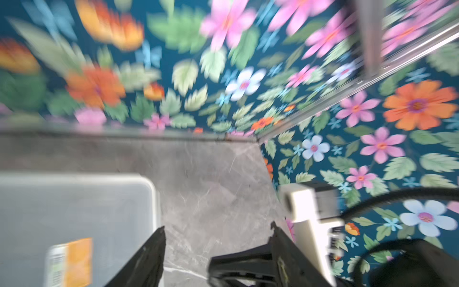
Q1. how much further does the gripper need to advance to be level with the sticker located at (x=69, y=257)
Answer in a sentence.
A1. The remaining forward travel before the fingers are even with the sticker located at (x=69, y=257) is 2.4 in.

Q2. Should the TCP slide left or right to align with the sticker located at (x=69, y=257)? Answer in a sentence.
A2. In the photo, the sticker located at (x=69, y=257) is found to the left of the gripper.

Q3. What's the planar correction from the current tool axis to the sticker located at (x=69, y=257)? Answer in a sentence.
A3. The sideways and vertical offset from the gripper's axis to the sticker located at (x=69, y=257) is 7.8 in to the left and 5.1 in down.

